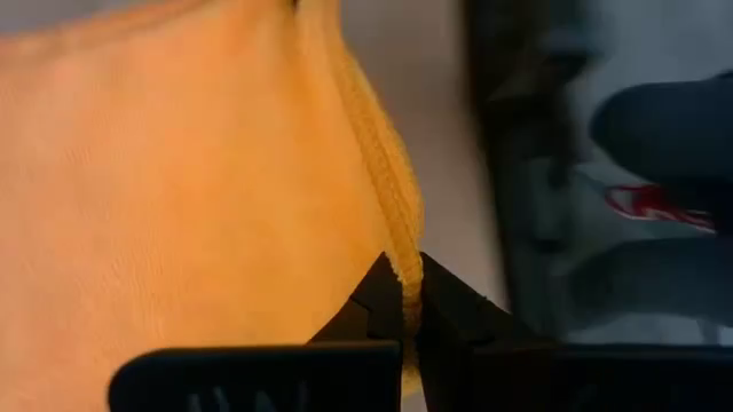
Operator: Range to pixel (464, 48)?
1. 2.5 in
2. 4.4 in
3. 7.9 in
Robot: 3.
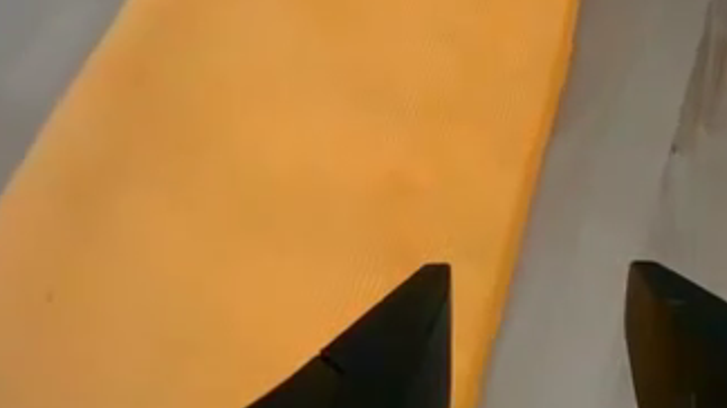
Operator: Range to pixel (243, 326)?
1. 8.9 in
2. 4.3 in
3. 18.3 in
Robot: 1.
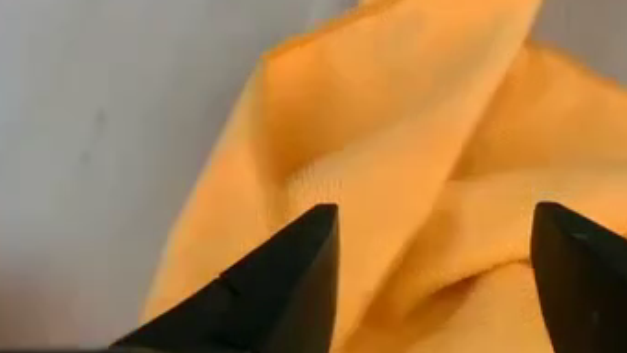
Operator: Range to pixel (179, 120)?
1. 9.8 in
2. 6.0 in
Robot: 1.
